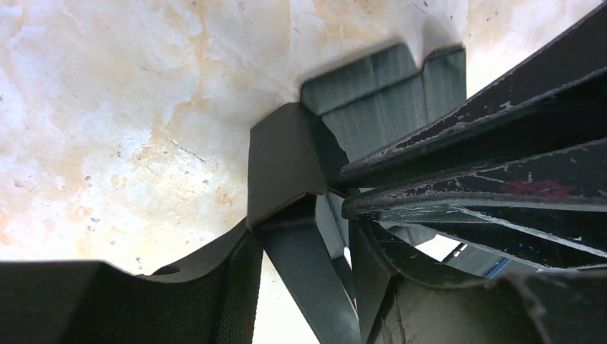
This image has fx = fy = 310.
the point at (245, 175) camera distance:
189 millimetres
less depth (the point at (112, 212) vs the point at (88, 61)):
The point at (88, 61)
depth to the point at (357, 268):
111 millimetres
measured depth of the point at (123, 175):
170 millimetres
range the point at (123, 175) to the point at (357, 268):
137 millimetres
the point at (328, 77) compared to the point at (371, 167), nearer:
The point at (371, 167)
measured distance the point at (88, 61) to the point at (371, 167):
135 millimetres
